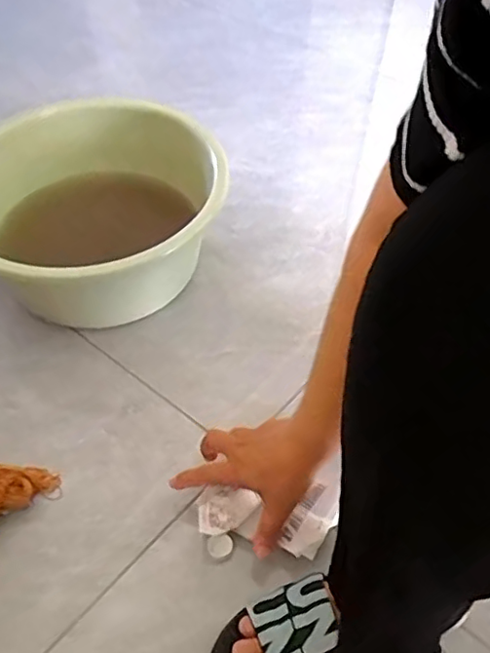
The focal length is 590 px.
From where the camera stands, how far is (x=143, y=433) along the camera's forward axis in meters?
0.680

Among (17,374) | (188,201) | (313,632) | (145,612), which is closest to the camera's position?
(313,632)

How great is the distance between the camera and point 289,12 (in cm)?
140.8

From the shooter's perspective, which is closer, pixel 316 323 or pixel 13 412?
pixel 13 412

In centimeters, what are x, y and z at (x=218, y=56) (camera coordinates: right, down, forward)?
(-5.6, -53.5, 123.6)

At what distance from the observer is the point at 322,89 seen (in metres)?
1.178

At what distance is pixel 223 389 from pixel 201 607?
0.848 ft

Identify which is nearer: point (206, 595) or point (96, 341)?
point (206, 595)

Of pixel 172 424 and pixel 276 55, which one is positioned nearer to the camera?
pixel 172 424

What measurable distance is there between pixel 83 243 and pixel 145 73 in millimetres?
497

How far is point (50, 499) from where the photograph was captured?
63.3 cm

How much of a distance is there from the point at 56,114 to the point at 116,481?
526 mm

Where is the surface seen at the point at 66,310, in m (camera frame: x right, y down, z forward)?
(-0.225, -0.017, 0.740)

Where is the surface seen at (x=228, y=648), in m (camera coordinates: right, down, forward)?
(-0.016, 0.291, 0.506)

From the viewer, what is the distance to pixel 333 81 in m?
1.193

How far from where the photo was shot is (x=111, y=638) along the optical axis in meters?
0.531

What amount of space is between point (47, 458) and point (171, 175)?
45.0cm

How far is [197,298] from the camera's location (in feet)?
2.732

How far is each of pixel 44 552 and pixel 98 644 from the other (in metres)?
0.117

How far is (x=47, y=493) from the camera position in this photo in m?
0.636

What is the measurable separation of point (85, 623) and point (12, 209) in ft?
1.870

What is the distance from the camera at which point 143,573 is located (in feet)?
1.882

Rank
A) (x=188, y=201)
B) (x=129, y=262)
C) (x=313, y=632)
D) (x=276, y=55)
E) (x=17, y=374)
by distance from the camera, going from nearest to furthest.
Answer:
(x=313, y=632)
(x=129, y=262)
(x=17, y=374)
(x=188, y=201)
(x=276, y=55)
